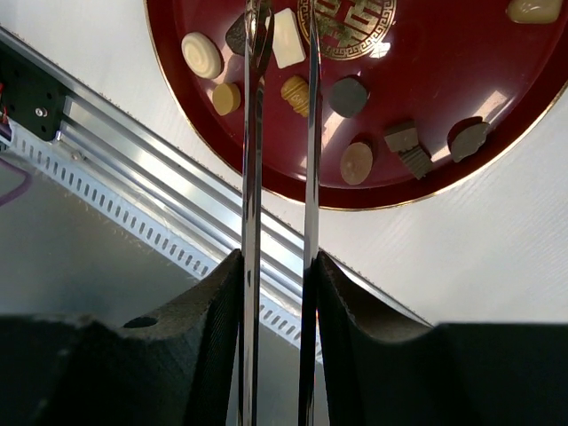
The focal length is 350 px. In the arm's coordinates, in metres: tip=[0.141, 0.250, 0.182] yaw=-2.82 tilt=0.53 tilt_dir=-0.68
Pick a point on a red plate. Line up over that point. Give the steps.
Red plate: pixel (446, 62)
Where the gripper would land: (341, 154)
Error right in the image ≈ 0.070 m
Error up in the image ≈ 0.074 m
Image right, in the arm's axes = (cos(yaw), sin(yaw)) = (cos(-2.82), sin(-2.82)) = (-0.949, -0.316)
Image up, in the arm's axes = (-sin(yaw), cos(yaw)) = (0.316, -0.949)
Move = error right * image right + error up * image up = 0.070 * (-0.949, -0.316) + 0.074 * (0.316, -0.949) = (-0.043, -0.092) m
Goal = tip + move = (0.141, 0.250) + (-0.043, -0.092) = (0.098, 0.158) m
Length of the move = sqrt((-0.043)^2 + (-0.092)^2) = 0.102 m
Lined up before moving (within 0.02 m)? 0.102 >= 0.02, so no
